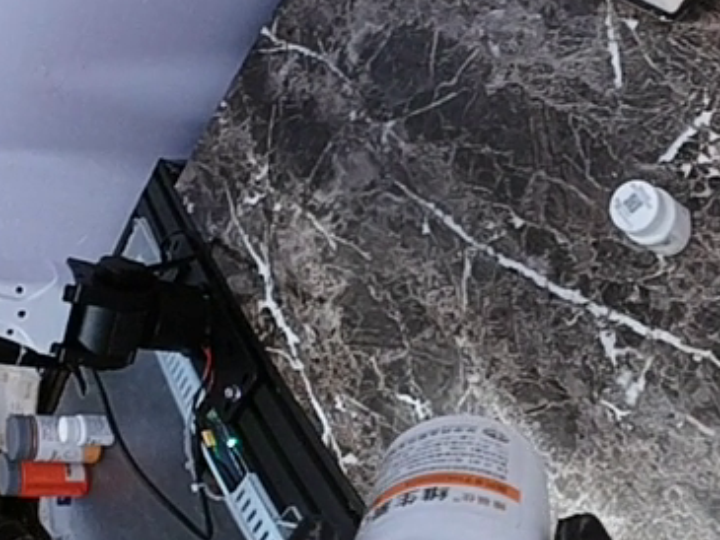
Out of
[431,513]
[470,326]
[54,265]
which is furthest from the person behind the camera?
[54,265]

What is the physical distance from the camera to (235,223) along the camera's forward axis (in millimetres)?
609

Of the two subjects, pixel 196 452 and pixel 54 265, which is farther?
pixel 196 452

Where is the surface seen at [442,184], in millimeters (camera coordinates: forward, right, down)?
(444, 55, -57)

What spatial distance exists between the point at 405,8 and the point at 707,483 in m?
0.394

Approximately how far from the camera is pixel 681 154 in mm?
330

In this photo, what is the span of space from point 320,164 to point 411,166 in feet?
0.318

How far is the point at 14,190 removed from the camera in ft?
2.205

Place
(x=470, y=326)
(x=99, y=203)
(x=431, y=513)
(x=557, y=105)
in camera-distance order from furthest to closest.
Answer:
(x=99, y=203), (x=470, y=326), (x=557, y=105), (x=431, y=513)

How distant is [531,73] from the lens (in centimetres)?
40.5

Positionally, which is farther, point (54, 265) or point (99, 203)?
point (99, 203)

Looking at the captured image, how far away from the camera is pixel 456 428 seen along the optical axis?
0.114 meters

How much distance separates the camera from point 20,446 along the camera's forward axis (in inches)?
26.47

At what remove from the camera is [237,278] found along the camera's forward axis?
0.593 meters

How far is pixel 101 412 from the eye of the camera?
751 mm

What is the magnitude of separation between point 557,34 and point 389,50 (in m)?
0.147

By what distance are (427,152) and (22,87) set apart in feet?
1.384

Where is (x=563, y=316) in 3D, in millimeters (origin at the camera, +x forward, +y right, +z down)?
(370, 114, 27)

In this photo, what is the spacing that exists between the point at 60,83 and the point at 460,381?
488mm

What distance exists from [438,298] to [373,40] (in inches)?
8.61

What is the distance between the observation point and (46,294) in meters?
0.466

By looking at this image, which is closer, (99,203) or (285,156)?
(285,156)

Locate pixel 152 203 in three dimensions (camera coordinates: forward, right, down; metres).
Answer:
(0.724, -0.230, -0.069)
